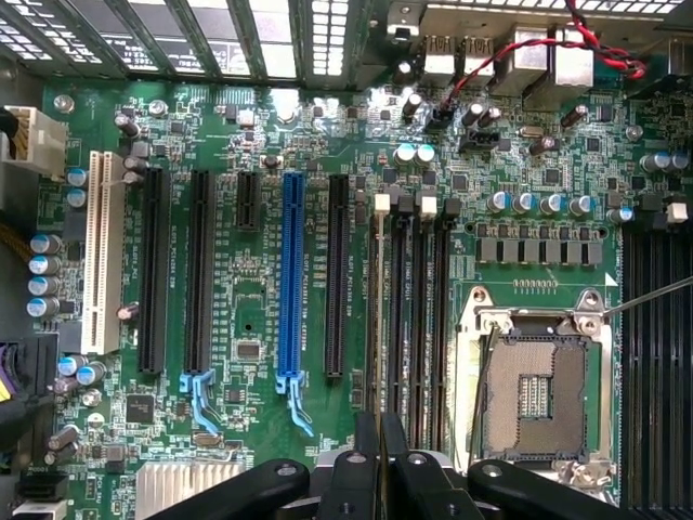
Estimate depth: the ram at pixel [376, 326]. It's roughly 0.199 meters from the lens.
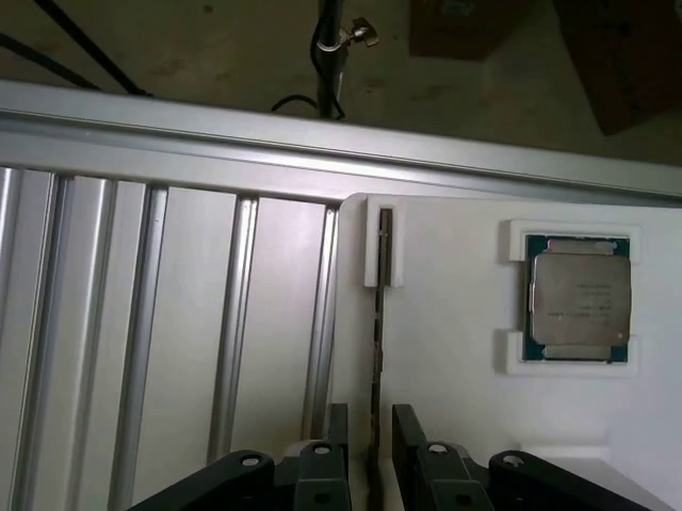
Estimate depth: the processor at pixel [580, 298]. It's roughly 0.172 meters from the lens.
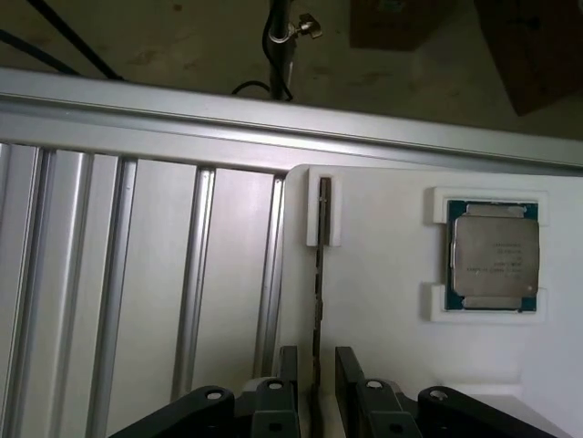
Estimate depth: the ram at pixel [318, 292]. It's roughly 0.167 meters from the lens.
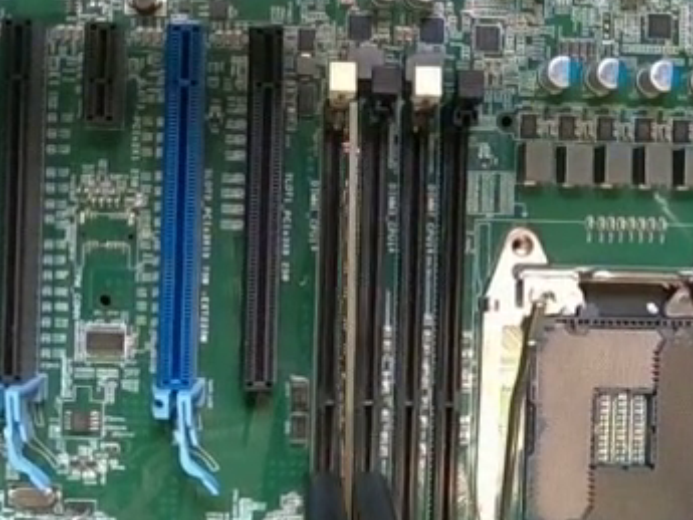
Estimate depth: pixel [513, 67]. It's roughly 0.209 meters from the lens.
